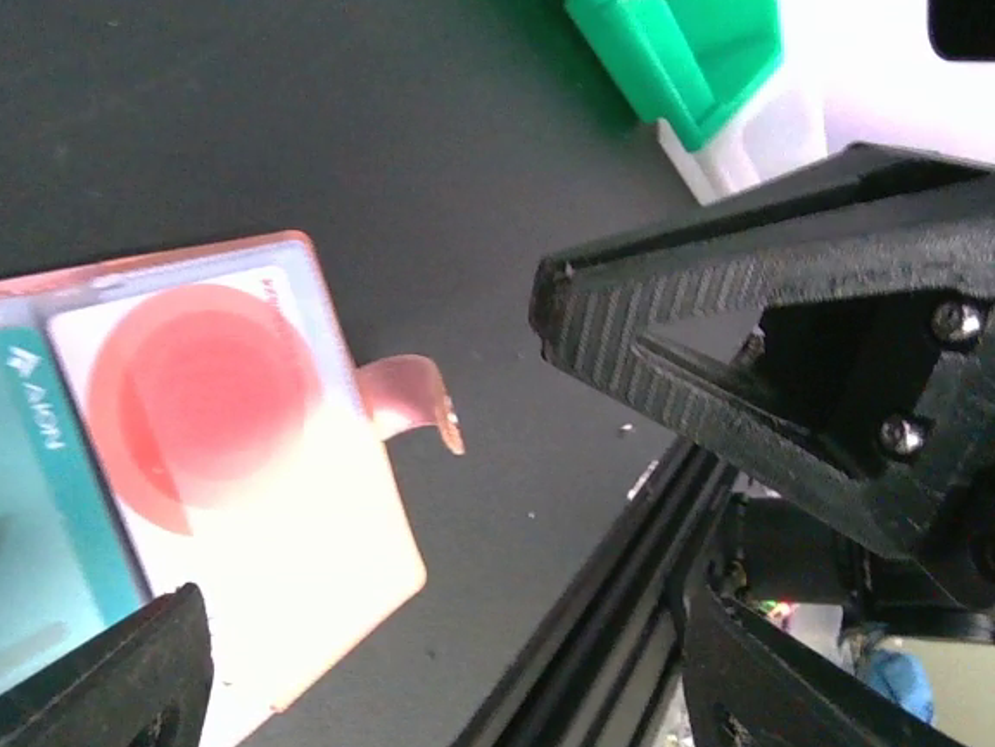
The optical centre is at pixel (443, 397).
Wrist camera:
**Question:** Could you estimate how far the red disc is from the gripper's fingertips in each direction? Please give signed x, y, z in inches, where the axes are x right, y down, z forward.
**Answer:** (-2.0, -1.4, 1.8)

